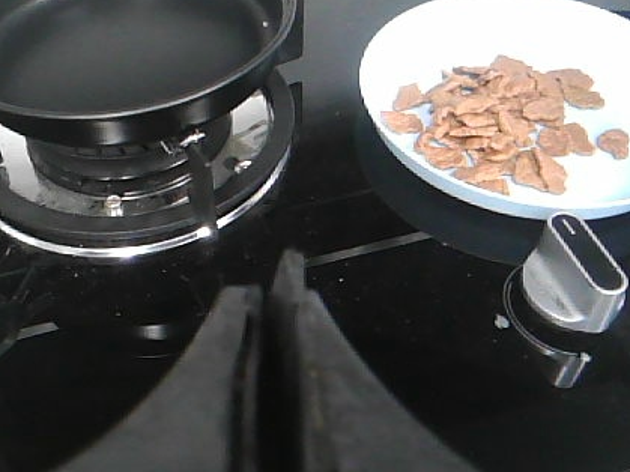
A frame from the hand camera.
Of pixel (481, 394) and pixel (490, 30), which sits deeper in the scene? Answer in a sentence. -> Pixel (490, 30), it's more distant.
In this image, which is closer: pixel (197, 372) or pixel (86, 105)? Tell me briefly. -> Pixel (197, 372), it seems.
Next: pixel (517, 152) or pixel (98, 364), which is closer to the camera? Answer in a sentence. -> Pixel (98, 364) sits closer.
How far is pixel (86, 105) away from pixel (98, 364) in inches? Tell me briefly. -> Straight line: 4.4 inches.
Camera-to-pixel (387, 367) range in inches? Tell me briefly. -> About 12.4 inches from the camera.
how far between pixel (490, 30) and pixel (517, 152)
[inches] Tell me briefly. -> Around 4.3 inches.
